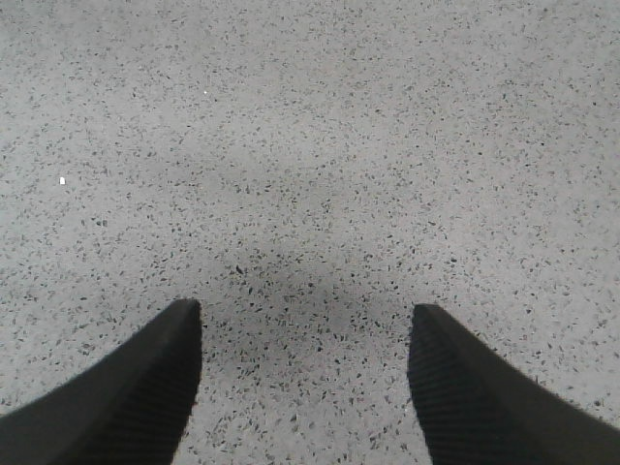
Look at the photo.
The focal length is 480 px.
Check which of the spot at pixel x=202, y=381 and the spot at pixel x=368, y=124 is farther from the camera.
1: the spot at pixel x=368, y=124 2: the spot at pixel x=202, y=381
1
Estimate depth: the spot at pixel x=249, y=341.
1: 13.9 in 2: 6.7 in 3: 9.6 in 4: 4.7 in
3
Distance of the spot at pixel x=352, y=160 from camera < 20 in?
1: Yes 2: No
1
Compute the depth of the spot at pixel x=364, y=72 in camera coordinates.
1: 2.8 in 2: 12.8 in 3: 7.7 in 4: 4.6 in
2
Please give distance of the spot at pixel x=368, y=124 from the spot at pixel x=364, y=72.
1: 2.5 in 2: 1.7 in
2
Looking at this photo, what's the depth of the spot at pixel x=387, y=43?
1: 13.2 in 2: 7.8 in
1
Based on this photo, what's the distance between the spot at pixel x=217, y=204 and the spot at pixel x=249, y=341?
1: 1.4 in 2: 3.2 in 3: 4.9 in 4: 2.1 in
2
